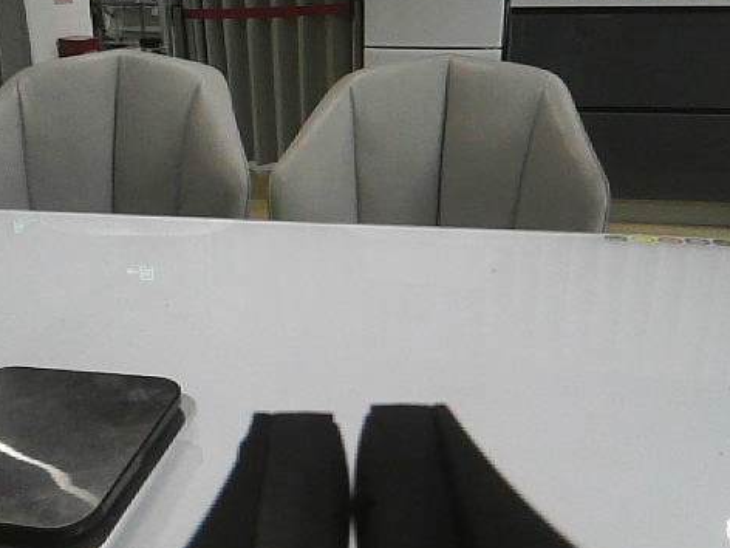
Camera-to-surface at [177, 516] range?
=> about 417 millimetres
Report the depth value at the surface at [314, 375].
=> about 568 millimetres
Which lies at the greater depth: the surface at [177, 273] or the surface at [14, 181]?
=> the surface at [14, 181]
From the camera, how far is the surface at [441, 443]?
=> about 104 millimetres
